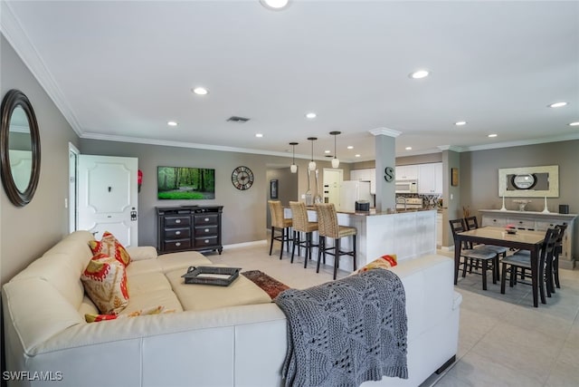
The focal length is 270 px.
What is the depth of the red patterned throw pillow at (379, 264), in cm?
180.2
